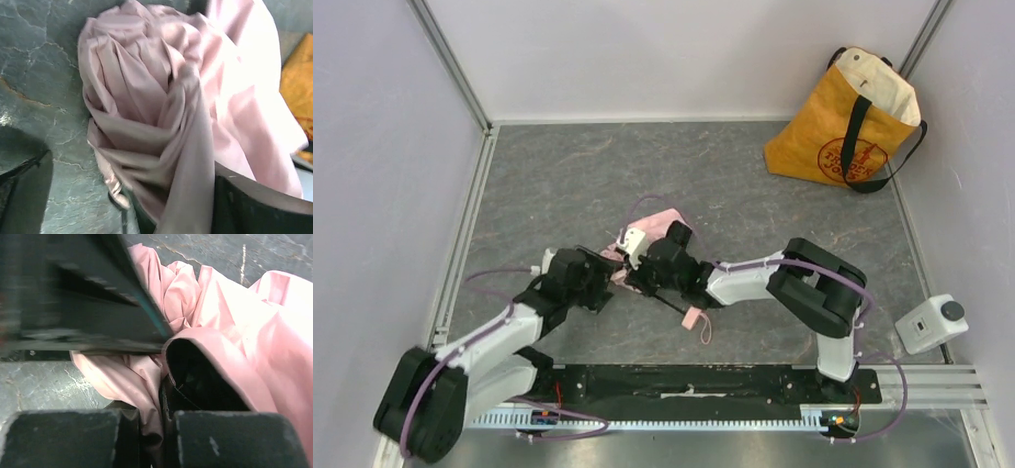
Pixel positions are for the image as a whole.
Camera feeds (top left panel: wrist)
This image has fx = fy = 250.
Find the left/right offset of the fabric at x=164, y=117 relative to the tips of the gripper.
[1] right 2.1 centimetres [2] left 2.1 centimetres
1

